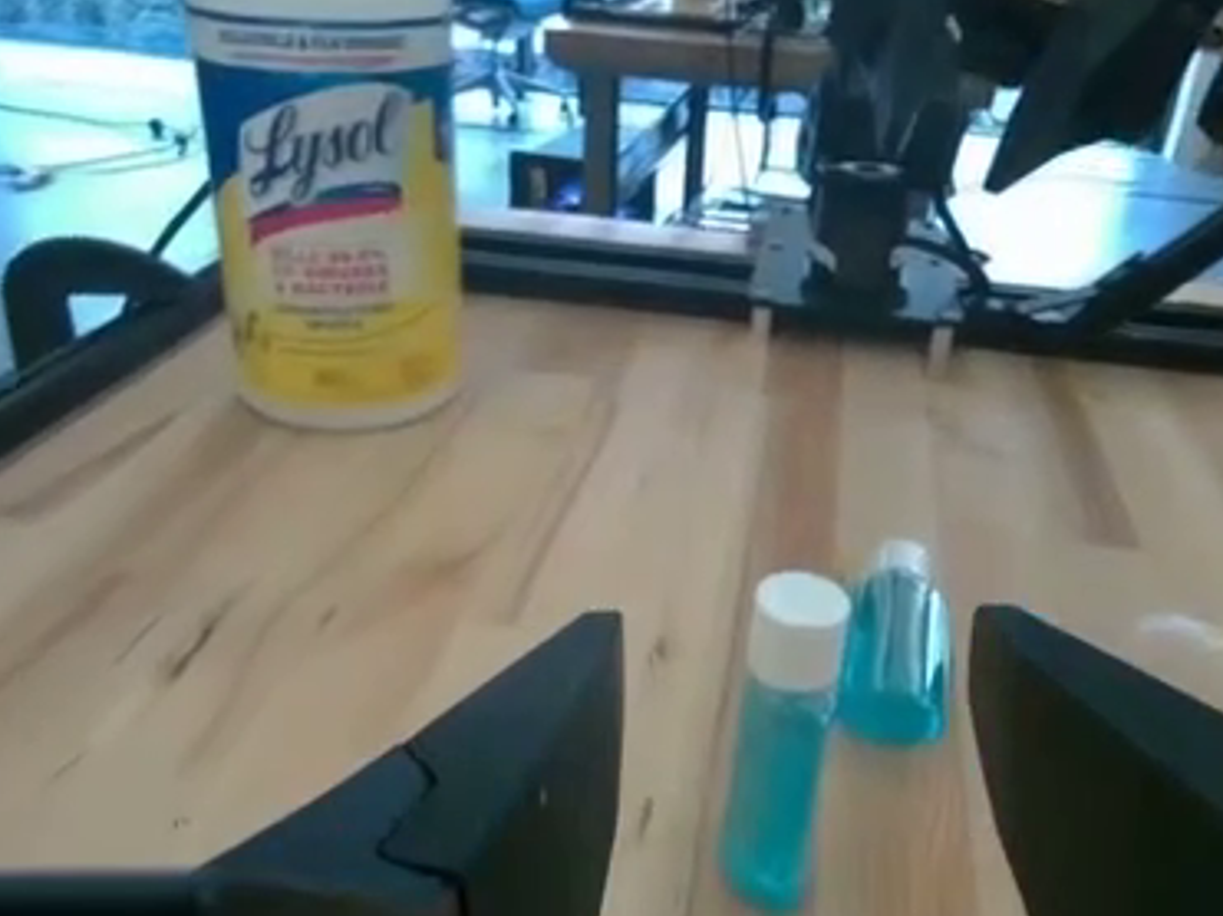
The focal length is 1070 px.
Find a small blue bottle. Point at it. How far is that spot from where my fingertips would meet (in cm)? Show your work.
Where the fingertips would meet: pixel (811, 650), depth ≈ 11.0 cm
Small blue bottle: pixel (805, 607), depth ≈ 24.8 cm
Ahead = object depth − fingertip depth = 24.8 − 11.0 = 13.8 cm
Right of the fingertips ≈ 1.2 cm
Down from the fingertips ≈ 1.4 cm
Total distance = √(ahead² + right² + down²) = √(13.8² + 1.2² + 1.4²) = 13.9 cm
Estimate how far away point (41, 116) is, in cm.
425.4
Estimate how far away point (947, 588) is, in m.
0.418
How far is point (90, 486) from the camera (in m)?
0.439
